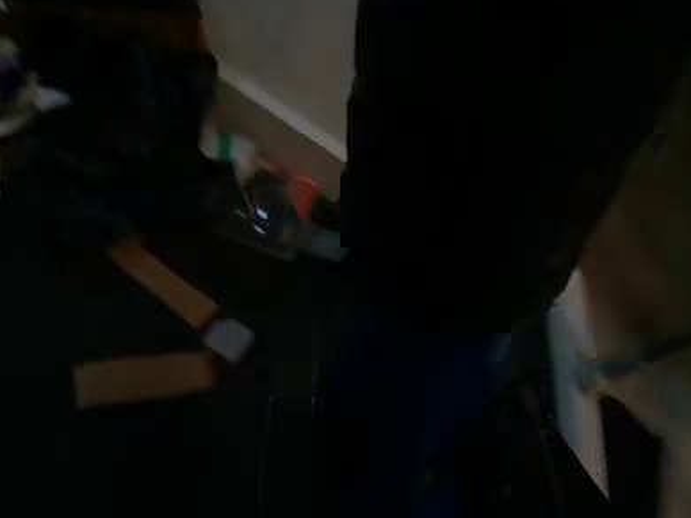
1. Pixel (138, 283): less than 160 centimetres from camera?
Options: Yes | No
Yes
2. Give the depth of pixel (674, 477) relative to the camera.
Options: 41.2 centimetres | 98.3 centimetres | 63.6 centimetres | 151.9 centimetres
98.3 centimetres
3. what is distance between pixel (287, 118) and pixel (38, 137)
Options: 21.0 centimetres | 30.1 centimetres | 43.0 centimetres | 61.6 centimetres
30.1 centimetres
